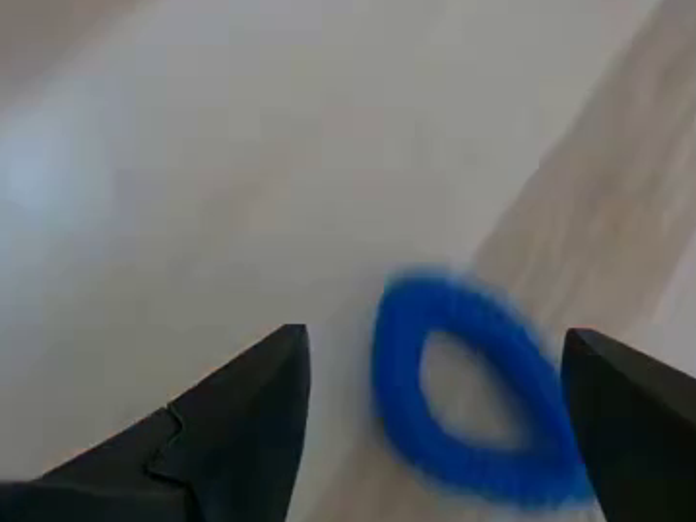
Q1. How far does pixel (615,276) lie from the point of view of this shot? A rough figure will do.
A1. about 15 centimetres

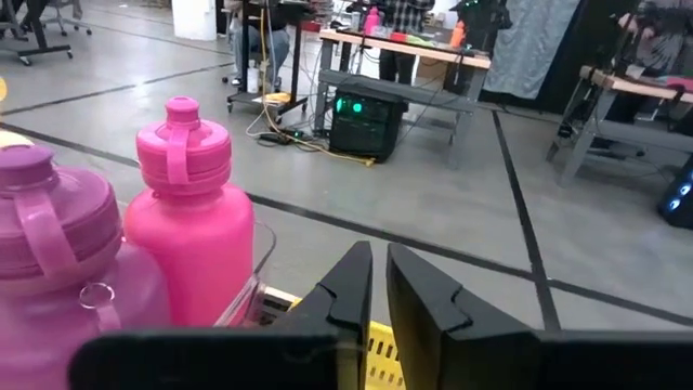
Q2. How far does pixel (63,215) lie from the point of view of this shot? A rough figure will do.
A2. about 12 centimetres

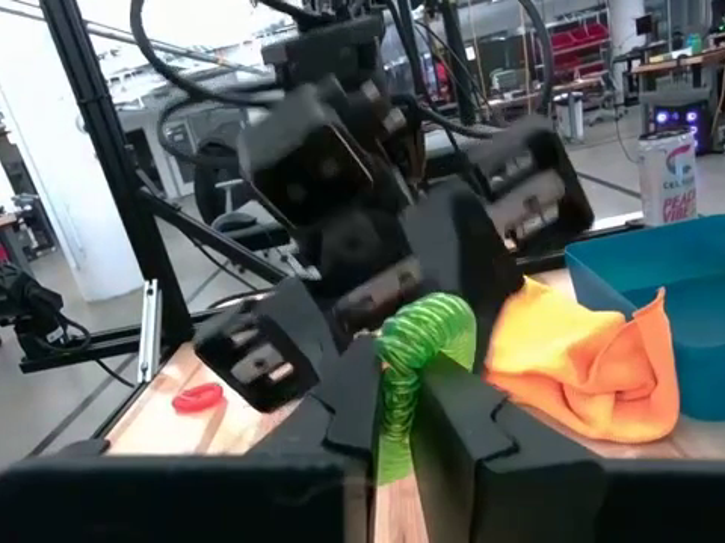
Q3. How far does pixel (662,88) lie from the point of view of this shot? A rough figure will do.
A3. about 448 centimetres

